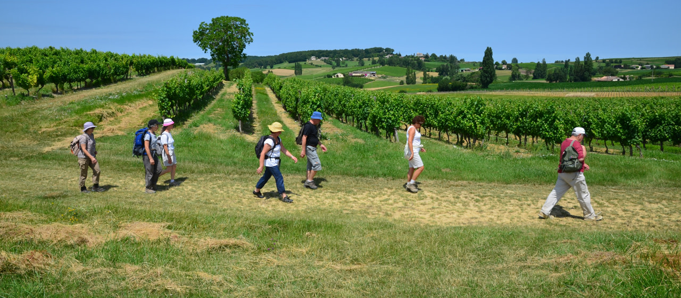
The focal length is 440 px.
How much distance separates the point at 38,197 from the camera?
27.6 feet

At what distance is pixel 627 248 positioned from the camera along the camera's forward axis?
5332 mm

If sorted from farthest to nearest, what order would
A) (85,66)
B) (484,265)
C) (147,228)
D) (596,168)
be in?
(85,66) > (596,168) > (147,228) > (484,265)

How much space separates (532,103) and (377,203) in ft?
77.8

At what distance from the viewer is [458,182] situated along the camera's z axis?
12.0 metres

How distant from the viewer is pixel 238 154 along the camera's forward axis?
15203 mm

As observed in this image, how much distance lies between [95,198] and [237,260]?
503 centimetres

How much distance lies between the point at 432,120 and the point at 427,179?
16.5 meters

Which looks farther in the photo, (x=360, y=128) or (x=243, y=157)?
(x=360, y=128)

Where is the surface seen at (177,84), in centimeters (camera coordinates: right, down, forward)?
(-842, -335, 2245)

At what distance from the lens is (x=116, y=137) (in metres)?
17.6

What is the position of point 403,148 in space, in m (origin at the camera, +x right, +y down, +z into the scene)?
(2.43, -0.02, 16.73)

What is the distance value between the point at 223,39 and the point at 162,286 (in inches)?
2275

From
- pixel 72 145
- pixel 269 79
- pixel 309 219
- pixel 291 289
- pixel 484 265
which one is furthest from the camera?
pixel 269 79

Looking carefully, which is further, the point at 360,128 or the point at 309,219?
the point at 360,128

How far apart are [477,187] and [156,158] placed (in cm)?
786

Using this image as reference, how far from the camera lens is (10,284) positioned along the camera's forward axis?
4035 millimetres

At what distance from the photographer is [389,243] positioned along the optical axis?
5949mm

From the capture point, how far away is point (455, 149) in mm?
17969

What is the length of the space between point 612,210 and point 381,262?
652 centimetres

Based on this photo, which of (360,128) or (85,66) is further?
(85,66)

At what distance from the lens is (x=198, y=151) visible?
50.4 ft

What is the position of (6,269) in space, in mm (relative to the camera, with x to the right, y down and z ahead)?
(-3327, 1198, 4336)
